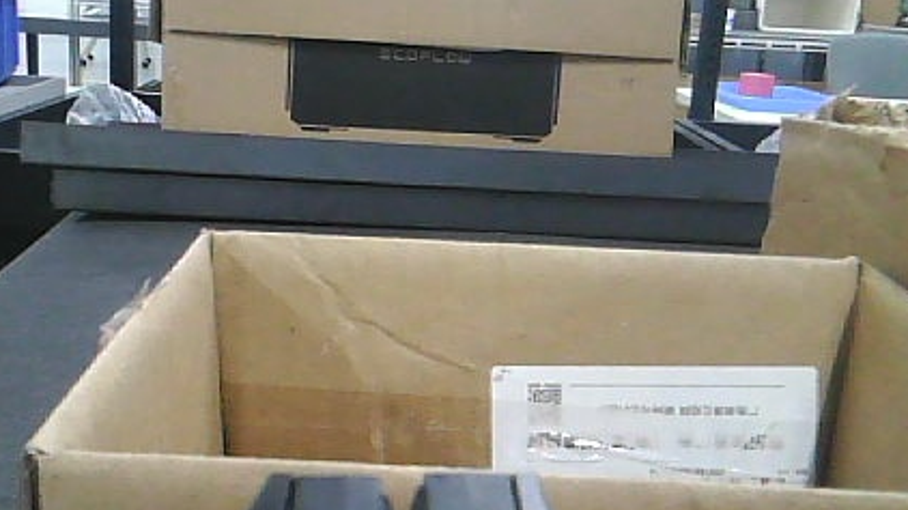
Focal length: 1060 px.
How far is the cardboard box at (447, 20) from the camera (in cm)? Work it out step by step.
Actual size ≈ 48.2 cm
Edges: (165, 4), (683, 34)
Size in pixels = √((683 − 165)² + (34 − 4)²) = 519 px
Distance from the camera = focal length × actual size / size in pixels = 1060 × 48.2 / 519 = 98.4 cm
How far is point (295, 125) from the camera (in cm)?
100.1
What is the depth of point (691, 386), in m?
0.347
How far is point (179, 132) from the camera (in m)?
0.957
